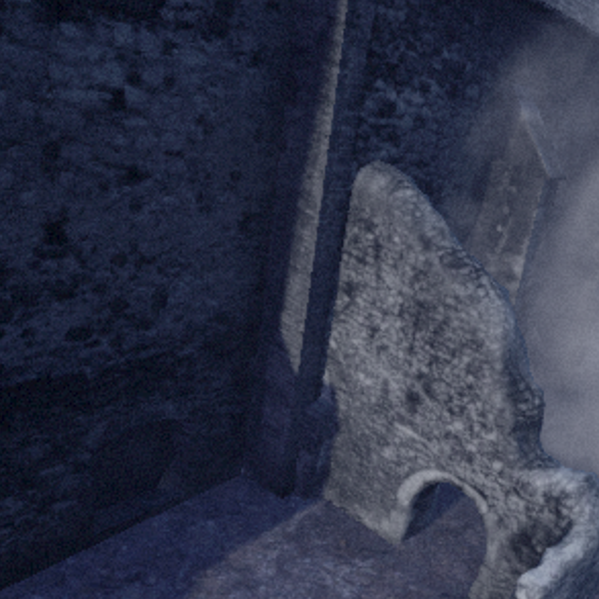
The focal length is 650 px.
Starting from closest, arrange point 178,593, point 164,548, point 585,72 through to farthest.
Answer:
point 178,593 → point 164,548 → point 585,72

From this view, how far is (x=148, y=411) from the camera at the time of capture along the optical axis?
315 inches

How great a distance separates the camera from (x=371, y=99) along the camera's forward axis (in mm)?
8250

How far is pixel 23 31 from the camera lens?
19.5 feet

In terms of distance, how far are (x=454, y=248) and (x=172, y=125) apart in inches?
128

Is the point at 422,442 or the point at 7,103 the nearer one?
the point at 7,103

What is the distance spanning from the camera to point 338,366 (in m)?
8.96

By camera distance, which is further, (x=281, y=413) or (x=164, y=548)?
(x=281, y=413)

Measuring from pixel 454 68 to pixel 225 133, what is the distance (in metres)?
3.54

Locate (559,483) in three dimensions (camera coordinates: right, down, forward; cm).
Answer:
(295, 207, 687)

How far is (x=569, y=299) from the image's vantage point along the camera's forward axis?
14.5 meters

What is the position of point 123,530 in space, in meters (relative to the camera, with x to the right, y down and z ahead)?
(-2.22, 2.98, 8.25)

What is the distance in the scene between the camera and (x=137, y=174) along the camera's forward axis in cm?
700

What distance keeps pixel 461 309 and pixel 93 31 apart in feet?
14.2

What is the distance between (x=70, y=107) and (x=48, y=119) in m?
0.23

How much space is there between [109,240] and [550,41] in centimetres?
807

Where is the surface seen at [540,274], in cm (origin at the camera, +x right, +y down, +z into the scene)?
(534, -49, 1424)

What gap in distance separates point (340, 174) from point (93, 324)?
3.31 metres

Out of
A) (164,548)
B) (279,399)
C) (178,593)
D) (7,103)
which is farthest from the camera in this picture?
(279,399)

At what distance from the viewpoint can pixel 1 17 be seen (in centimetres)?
579

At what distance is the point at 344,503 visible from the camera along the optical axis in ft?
30.0

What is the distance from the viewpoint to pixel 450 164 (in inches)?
394

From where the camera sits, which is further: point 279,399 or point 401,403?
point 279,399
